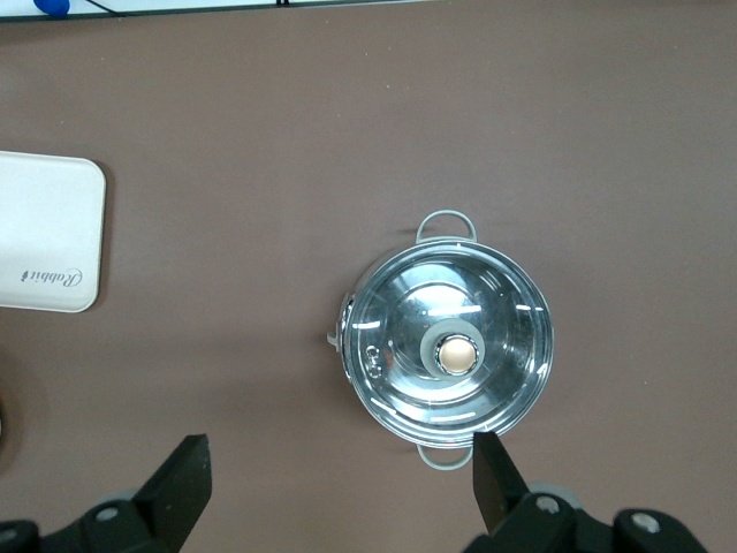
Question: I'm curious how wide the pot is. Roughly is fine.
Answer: I'd say 251 mm.

